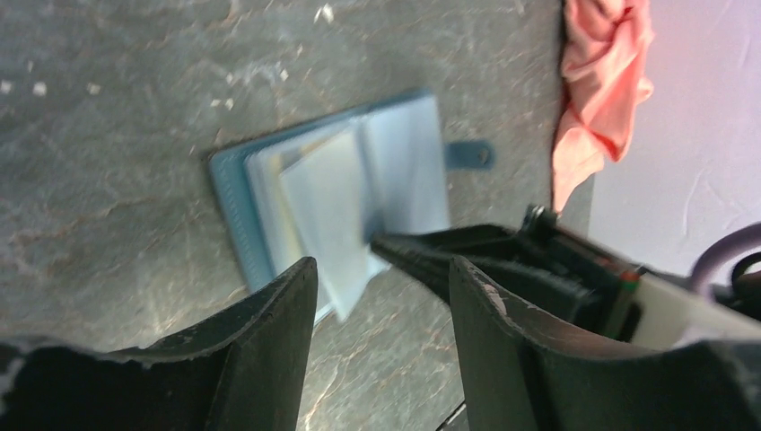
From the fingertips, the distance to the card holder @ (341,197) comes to 0.074 meters.
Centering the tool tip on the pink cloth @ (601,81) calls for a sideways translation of 0.234 meters to the right.
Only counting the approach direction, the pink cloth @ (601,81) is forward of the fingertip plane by 0.292 meters.
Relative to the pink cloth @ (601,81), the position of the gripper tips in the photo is lower.
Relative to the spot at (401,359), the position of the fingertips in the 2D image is higher.
